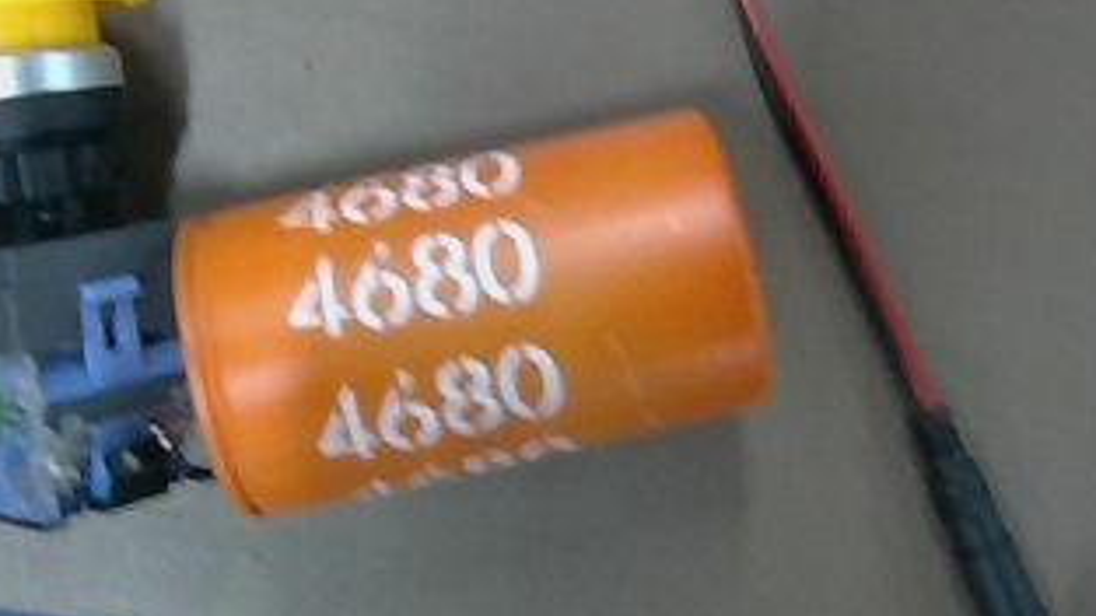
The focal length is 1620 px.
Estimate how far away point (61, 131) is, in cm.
23.1
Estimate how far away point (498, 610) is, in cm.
27.6
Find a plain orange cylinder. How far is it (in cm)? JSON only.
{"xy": [477, 313], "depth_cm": 22.5}
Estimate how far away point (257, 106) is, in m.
0.27
